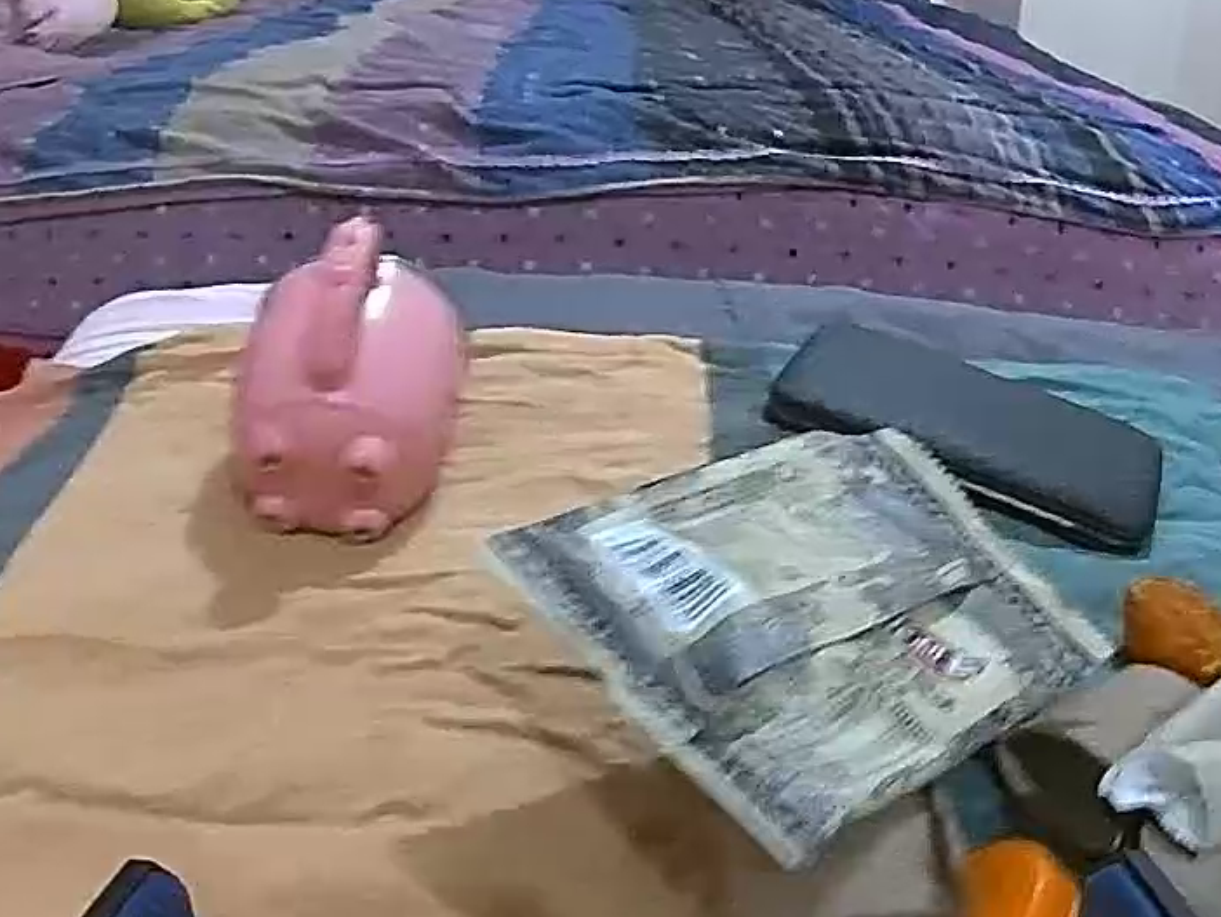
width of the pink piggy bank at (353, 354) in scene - 7 centimetres.
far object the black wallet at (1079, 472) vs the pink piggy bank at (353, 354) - The black wallet.
